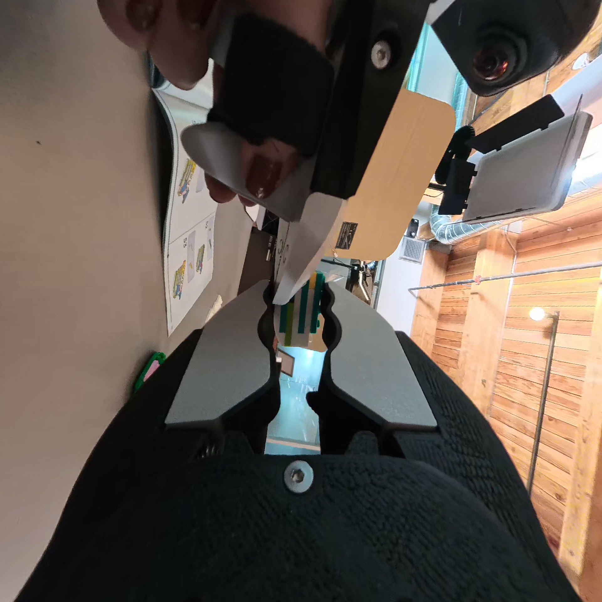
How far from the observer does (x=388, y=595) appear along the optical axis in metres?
0.037

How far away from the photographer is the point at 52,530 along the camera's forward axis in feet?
0.470

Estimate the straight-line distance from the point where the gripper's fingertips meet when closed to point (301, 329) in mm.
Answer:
27

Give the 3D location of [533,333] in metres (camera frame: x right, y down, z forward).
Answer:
(2.416, 0.340, 2.621)

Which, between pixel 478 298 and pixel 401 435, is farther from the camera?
pixel 478 298

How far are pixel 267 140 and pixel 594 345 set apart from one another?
2.761 m

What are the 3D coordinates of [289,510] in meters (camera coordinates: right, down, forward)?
(-0.002, 0.038, 0.045)

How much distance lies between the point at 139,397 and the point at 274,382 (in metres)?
0.037

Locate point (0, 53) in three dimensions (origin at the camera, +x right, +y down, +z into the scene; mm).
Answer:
(-92, -76, 78)

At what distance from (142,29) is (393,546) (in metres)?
0.149

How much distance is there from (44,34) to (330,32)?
0.100 meters

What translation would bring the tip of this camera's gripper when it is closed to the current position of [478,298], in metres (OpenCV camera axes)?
(2.097, -0.023, 2.841)

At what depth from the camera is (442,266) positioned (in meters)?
4.243

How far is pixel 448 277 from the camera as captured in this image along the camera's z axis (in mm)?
4157

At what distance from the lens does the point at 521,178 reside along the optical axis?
2.100 ft

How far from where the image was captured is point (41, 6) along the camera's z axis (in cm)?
8.5

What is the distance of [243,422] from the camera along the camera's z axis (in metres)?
0.067

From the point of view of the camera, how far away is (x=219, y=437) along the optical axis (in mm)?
63

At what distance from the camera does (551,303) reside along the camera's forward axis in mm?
2520

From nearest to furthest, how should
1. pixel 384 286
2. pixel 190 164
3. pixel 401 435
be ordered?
pixel 401 435 → pixel 190 164 → pixel 384 286

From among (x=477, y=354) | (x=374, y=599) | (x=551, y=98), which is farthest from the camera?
(x=477, y=354)

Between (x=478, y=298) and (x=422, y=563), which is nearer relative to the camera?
(x=422, y=563)

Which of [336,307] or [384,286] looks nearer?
[336,307]

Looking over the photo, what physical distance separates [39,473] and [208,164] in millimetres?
170

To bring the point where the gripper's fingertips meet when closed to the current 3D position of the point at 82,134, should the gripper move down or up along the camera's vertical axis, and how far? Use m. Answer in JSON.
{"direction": "up", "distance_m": 0.065}

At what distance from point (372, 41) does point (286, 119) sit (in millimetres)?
28

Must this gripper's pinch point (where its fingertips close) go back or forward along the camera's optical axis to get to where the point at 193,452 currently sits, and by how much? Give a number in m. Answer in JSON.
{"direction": "back", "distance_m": 0.087}
